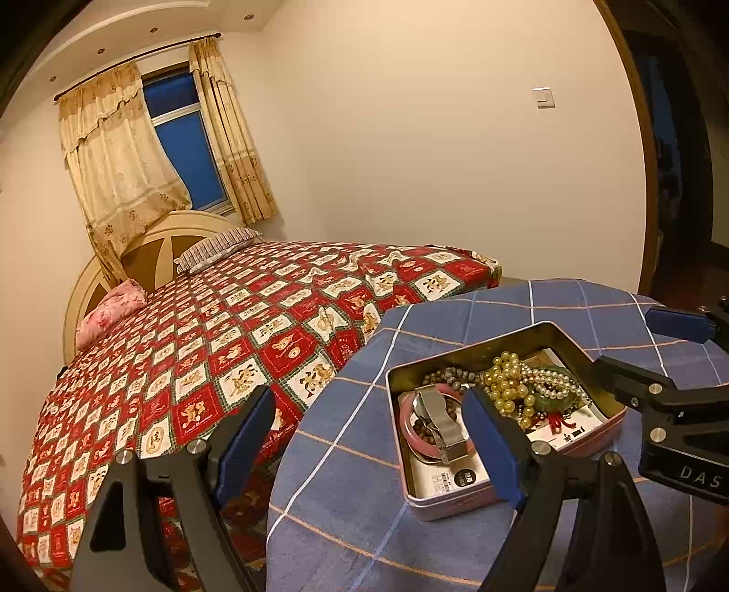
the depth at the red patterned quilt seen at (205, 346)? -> 21.4 in
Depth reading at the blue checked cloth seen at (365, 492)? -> 8.1 in
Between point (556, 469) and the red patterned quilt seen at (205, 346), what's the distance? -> 25.1 in
